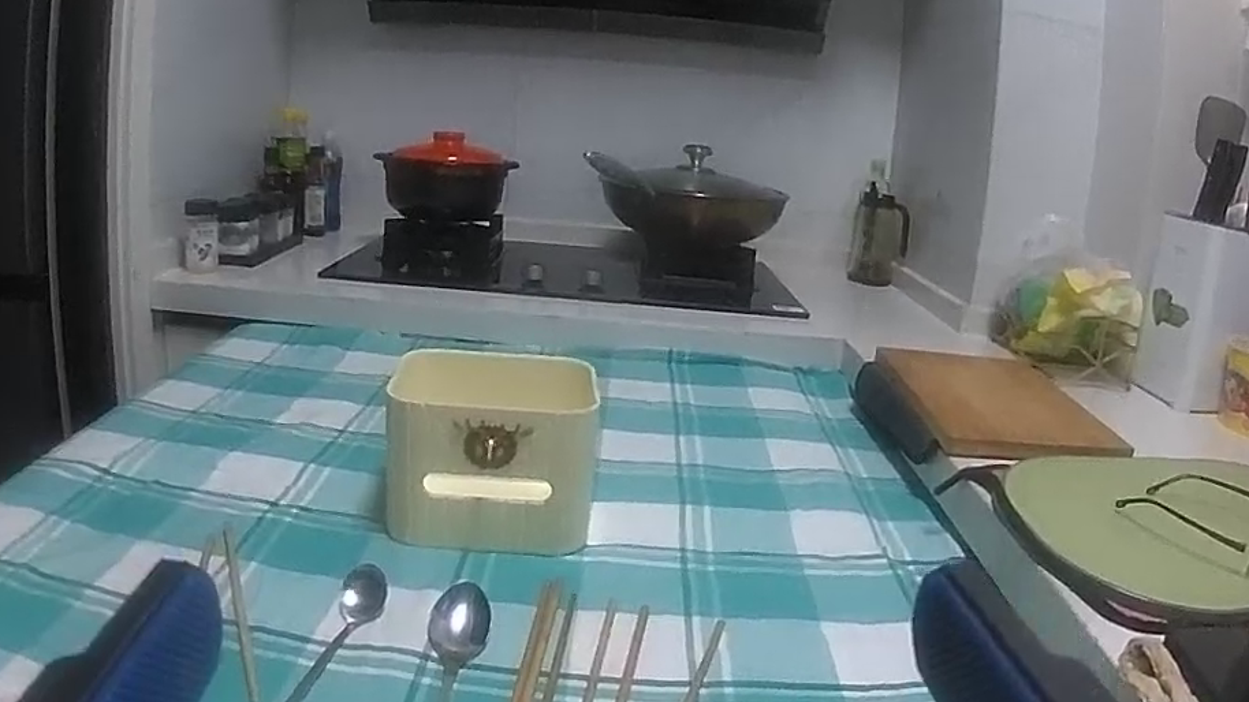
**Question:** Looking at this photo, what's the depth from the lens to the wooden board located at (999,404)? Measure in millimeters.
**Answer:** 817 millimeters

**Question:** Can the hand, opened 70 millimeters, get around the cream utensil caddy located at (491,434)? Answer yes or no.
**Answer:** no

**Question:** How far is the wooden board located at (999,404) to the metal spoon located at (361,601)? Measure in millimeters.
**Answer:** 676 millimeters

